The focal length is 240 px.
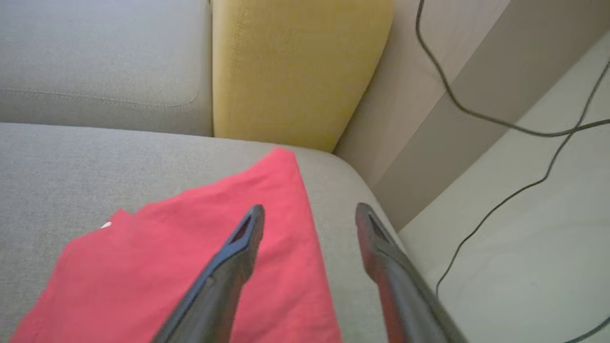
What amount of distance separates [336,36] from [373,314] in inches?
17.05

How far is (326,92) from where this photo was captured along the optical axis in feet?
1.587

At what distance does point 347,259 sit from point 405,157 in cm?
27.9

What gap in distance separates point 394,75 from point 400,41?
60 mm

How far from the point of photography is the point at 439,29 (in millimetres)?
375

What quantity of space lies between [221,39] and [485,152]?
0.560 m

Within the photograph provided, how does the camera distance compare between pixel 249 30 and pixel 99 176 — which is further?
pixel 249 30

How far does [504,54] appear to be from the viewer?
0.340 meters

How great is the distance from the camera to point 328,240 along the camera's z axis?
309 mm

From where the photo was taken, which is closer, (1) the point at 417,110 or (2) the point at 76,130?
(2) the point at 76,130

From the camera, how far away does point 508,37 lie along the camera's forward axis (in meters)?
0.323

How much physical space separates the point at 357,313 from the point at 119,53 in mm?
698

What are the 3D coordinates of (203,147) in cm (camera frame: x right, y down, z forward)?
(-16.3, -6.9, 37.3)

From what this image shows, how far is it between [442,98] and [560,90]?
0.220 metres

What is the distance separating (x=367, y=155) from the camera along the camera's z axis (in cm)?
54.7

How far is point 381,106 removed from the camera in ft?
1.656

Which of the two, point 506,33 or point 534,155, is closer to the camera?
point 506,33

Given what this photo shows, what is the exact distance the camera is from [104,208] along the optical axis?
9.81 inches

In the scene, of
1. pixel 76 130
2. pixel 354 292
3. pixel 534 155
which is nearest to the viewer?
pixel 354 292

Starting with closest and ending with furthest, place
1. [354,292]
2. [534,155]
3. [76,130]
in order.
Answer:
[354,292]
[76,130]
[534,155]

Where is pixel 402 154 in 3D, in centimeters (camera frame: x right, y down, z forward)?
(19.5, -7.3, 47.0)

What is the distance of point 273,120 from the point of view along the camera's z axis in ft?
1.668

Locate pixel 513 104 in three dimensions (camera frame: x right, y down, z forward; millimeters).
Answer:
(374, -157, 411)
